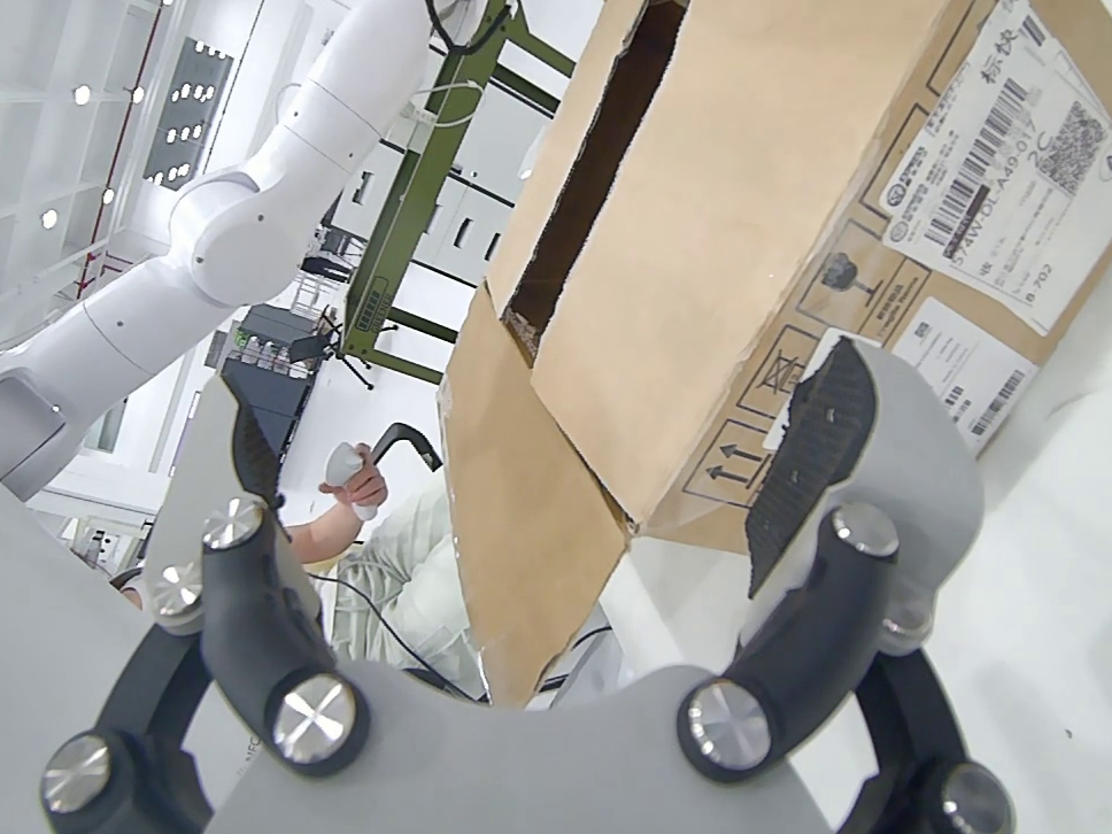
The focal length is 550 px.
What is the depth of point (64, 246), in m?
5.855
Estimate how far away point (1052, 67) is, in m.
0.164
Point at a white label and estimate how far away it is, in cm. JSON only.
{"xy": [1014, 187], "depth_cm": 18.0}
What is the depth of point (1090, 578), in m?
0.196
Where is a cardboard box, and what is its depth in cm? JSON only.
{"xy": [856, 102], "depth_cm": 16.5}
